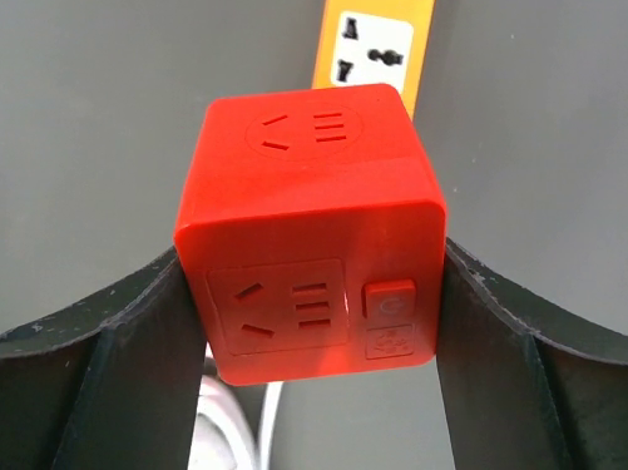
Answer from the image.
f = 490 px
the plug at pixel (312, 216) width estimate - 2.2 inches
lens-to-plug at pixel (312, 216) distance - 3.9 inches
